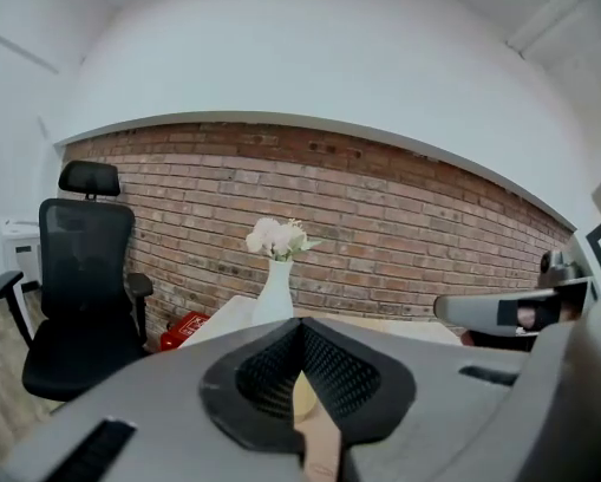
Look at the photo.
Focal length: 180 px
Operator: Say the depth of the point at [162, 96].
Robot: Roughly 22.3 in from the viewpoint.
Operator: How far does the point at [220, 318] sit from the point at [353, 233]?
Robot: About 23.2 in apart.
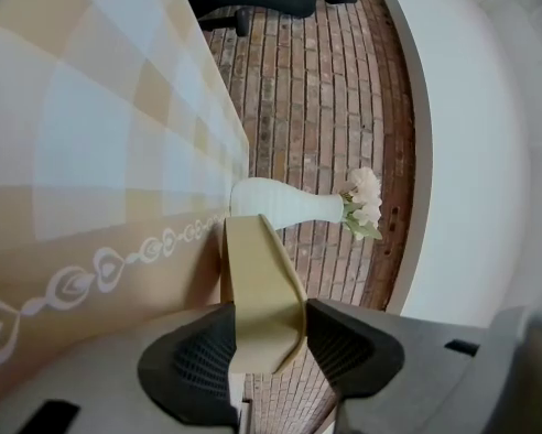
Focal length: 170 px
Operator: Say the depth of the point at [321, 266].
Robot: Roughly 27.3 in from the viewpoint.
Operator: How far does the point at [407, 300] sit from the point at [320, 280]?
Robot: About 16.5 in apart.
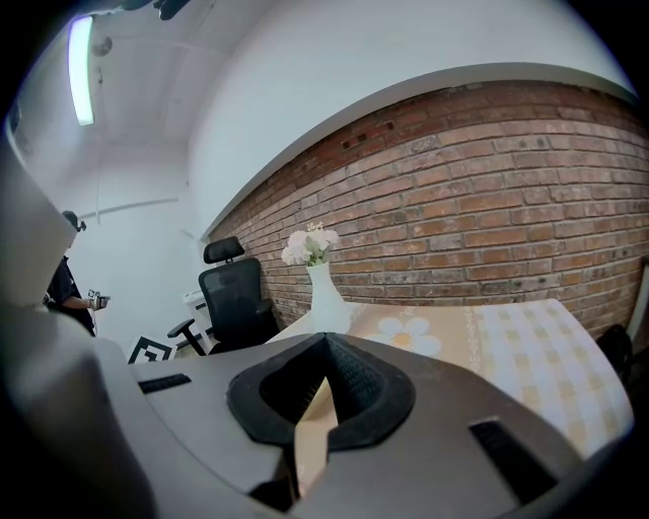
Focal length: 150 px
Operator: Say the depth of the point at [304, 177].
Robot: Roughly 29.2 in from the viewpoint.
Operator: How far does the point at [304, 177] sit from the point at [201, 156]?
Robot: About 64.0 in apart.
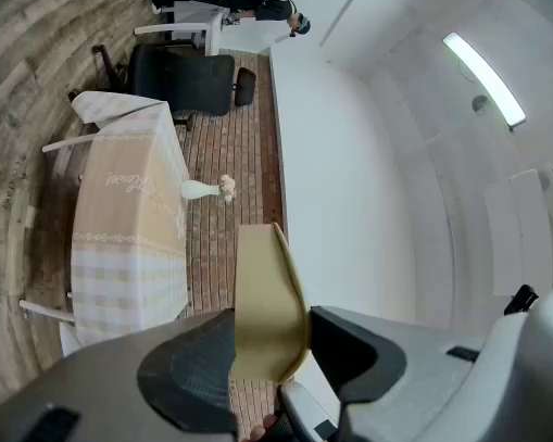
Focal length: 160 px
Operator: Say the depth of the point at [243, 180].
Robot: Roughly 51.5 in from the viewpoint.
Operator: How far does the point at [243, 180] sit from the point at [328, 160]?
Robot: About 31.9 in apart.
